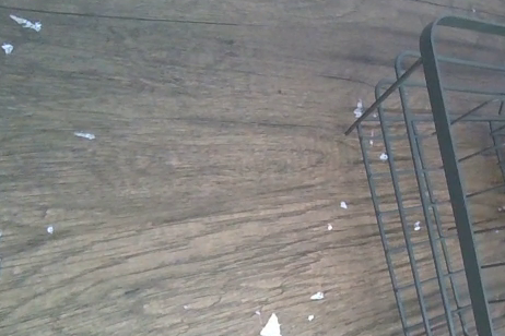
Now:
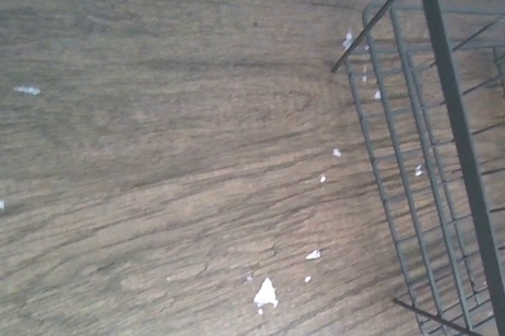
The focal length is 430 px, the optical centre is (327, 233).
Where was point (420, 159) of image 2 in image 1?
[418, 216]
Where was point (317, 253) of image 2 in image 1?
[321, 294]
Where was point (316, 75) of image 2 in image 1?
[329, 137]
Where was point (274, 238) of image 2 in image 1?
[283, 277]
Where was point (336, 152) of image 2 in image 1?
[343, 204]
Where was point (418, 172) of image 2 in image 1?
[416, 228]
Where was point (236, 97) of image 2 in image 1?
[258, 151]
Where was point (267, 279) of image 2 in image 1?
[273, 315]
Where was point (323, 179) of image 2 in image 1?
[329, 227]
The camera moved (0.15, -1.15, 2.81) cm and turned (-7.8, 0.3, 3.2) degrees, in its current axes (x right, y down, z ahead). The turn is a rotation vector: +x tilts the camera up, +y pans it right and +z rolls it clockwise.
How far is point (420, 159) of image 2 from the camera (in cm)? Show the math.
Same point in image 1: (418, 216)
Lens distortion: small
Without the rotation = (418, 216) rotated by (7.8, -0.3, -3.2) degrees = (414, 152)
Disparity in y = 152 - 159 = -7 px, too small to triangulate
Estimated depth ≈ 34.7 cm
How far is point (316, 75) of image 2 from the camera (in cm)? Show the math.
Same point in image 1: (329, 137)
Lens distortion: small
Without the rotation = (329, 137) rotated by (7.8, -0.3, -3.2) degrees = (320, 73)
Disparity in x = 320 - 316 = 4 px, too small to triangulate
Estimated depth ≈ 30.1 cm
